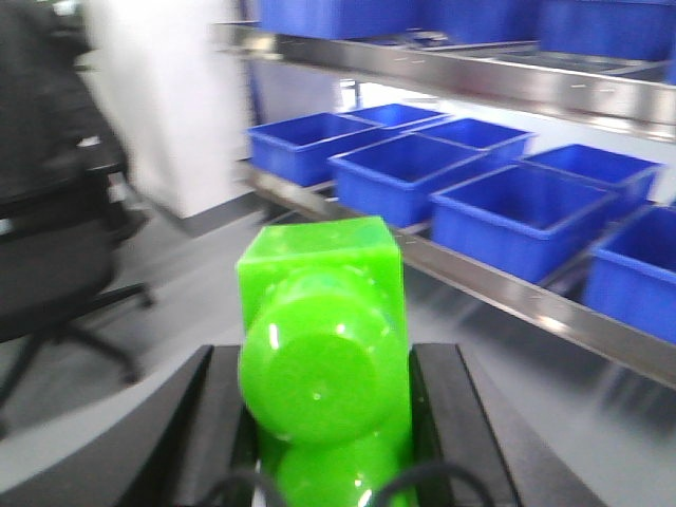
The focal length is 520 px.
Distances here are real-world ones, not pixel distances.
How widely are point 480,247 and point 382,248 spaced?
1.393 m

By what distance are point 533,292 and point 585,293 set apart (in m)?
0.116

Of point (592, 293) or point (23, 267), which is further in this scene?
point (23, 267)

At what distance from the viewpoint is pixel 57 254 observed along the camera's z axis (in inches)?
62.70

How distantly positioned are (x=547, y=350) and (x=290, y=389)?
67.92 inches

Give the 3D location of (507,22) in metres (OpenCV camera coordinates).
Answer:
(0.552, -0.629, 1.634)

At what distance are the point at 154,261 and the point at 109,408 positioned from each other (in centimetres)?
76.3

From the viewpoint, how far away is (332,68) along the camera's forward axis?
1.565 metres

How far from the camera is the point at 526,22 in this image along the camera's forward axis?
1.611 m

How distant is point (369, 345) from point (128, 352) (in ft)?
6.062

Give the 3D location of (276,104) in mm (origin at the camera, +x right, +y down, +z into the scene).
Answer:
(-217, -549, 2325)

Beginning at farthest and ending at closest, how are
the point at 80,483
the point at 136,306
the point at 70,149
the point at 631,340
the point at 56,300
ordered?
the point at 136,306
the point at 70,149
the point at 56,300
the point at 631,340
the point at 80,483

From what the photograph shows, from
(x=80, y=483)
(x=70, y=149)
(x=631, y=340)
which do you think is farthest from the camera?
(x=70, y=149)

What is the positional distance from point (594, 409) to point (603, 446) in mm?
116

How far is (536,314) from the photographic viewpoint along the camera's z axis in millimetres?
1322

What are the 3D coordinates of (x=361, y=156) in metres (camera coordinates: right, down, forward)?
(0.126, -0.255, 1.858)

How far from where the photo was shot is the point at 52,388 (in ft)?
5.445

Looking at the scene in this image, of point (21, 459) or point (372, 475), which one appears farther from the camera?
point (21, 459)

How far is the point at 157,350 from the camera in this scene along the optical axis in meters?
1.767

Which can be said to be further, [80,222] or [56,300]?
[80,222]

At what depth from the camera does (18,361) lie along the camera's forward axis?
1.610 metres

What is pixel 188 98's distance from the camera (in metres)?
2.097

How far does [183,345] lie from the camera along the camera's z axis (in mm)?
1776
